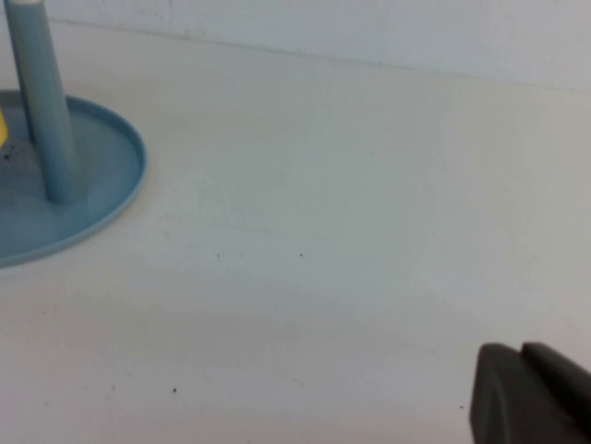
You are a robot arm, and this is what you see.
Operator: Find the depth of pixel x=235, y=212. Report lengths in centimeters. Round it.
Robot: 37 centimeters
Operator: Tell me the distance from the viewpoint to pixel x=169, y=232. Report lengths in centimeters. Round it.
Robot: 35 centimeters
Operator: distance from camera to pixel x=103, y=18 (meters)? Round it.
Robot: 0.57 meters
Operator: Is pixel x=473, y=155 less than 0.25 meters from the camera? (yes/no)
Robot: no
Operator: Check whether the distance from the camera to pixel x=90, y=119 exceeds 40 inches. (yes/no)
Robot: no
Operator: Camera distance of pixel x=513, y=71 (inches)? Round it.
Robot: 22 inches
